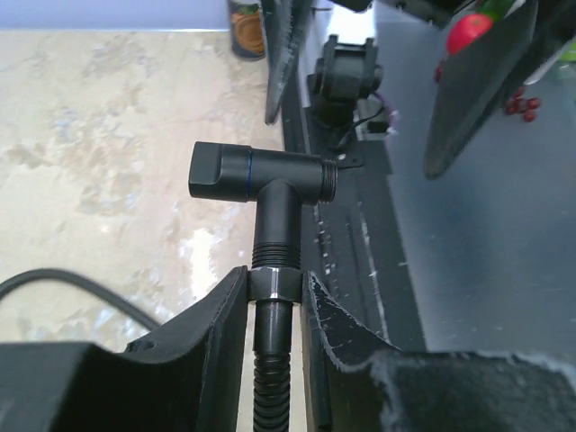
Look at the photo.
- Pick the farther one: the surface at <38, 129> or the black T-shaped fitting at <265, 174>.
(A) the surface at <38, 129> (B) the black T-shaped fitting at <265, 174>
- A
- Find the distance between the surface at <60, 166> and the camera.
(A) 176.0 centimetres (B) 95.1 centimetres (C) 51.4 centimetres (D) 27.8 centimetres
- C
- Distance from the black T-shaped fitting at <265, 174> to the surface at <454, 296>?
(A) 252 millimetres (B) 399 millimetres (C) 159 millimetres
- B
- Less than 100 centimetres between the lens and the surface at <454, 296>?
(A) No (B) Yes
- B
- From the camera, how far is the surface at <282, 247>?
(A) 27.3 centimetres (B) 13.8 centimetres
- B
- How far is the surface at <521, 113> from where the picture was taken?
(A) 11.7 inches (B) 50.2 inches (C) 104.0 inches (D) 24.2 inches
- D
